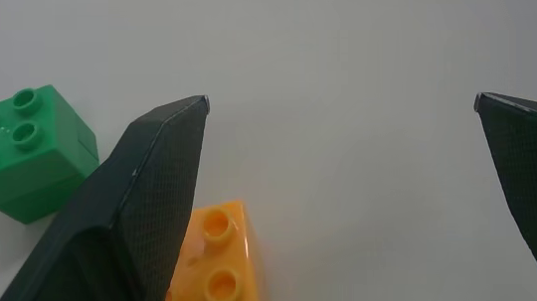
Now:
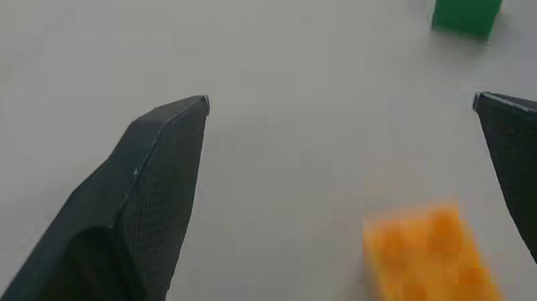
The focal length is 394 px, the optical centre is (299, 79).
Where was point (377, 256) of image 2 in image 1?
hidden
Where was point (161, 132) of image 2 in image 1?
on the gripper
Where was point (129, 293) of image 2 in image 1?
on the gripper
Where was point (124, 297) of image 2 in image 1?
on the gripper
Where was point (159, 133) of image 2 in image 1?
on the gripper
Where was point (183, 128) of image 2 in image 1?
on the gripper
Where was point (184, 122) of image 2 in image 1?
on the gripper
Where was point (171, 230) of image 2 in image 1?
on the gripper
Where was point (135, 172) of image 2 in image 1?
on the gripper
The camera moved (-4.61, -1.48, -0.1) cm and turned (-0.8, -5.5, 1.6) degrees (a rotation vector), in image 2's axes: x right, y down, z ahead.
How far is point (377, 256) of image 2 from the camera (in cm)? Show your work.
Match in image 1: hidden, so can't triangulate
Estimated depth ≈ 11.6 cm
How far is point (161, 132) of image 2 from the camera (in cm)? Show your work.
Match in image 1: it moves with the camera, so can't triangulate
Estimated depth ≈ 7.1 cm
